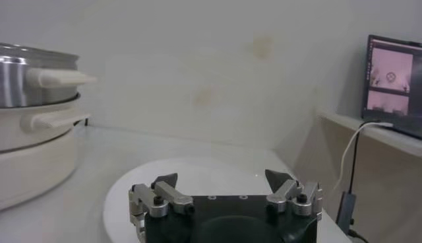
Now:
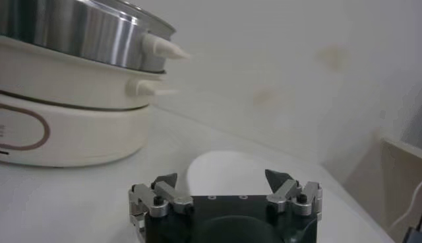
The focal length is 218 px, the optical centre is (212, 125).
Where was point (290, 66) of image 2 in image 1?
[221, 63]
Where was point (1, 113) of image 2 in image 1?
out of view
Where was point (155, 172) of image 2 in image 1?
[83, 198]
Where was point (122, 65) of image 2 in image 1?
[8, 105]
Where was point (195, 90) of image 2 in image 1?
[136, 103]
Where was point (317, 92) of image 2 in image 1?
[252, 83]
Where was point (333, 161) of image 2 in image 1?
[281, 144]
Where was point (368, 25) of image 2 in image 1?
[283, 13]
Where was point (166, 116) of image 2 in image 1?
[111, 135]
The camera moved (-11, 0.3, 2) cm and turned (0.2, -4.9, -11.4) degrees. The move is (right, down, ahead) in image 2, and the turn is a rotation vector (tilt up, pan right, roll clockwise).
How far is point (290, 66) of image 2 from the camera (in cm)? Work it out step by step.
In image 1: (221, 63)
Lens distortion: small
Corrected for the turn = (221, 63) rotated by (-0.2, 4.9, 11.4) degrees = (252, 68)
Shift in x = 252 - 290 = -38 px
Pixels from centre = 252 - 212 = 40 px
Depth = (focal length * move right - pixels from centre * move ahead) / shift = (218 * (-11) - 40 * 2) / (-38) = (-2398 - 80) / (-38) = -2478 / (-38) = 65.2 cm
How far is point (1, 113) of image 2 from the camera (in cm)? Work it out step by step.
In image 1: out of view, so can't triangulate
Estimated depth ~ 23.0 cm
